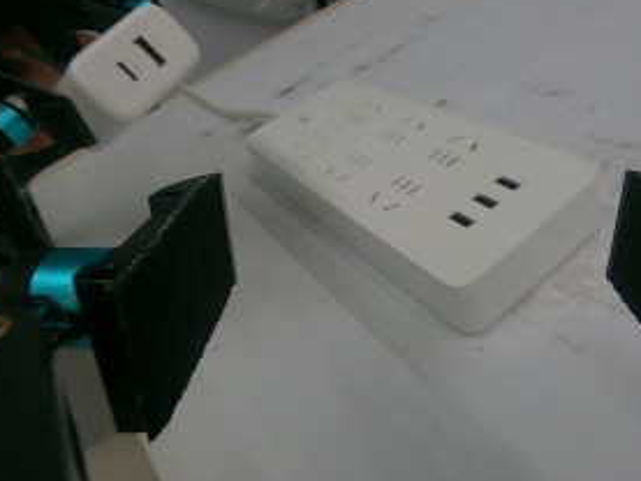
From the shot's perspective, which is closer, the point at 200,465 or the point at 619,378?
the point at 619,378

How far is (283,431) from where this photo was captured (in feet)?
0.660

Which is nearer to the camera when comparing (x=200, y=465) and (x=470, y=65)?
(x=200, y=465)

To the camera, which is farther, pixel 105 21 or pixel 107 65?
pixel 105 21

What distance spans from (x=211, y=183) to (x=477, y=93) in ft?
0.925

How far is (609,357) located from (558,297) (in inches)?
1.27

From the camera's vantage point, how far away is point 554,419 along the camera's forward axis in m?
0.162

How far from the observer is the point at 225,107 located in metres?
0.476

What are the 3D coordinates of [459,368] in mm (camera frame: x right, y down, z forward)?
(54, 50, 190)

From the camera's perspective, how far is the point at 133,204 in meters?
0.399

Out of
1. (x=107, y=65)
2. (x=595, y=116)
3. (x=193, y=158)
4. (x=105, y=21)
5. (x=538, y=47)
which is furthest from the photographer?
(x=193, y=158)

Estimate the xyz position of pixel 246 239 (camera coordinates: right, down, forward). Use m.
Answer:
(-0.043, -0.001, 0.308)

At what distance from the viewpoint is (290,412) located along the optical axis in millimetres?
206

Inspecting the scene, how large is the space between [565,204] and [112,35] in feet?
0.594

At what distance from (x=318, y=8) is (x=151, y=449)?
2075 millimetres

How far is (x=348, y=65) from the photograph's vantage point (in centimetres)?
45.7

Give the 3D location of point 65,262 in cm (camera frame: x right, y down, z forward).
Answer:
(-4.1, 0.3, 8.7)

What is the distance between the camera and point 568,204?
0.190 metres

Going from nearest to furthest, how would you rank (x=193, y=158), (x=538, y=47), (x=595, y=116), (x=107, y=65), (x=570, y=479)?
1. (x=570, y=479)
2. (x=107, y=65)
3. (x=595, y=116)
4. (x=538, y=47)
5. (x=193, y=158)

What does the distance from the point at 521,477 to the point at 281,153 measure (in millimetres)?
218

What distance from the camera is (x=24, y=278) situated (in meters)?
0.086

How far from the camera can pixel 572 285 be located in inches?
7.72

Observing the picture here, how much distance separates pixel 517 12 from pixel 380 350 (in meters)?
0.352
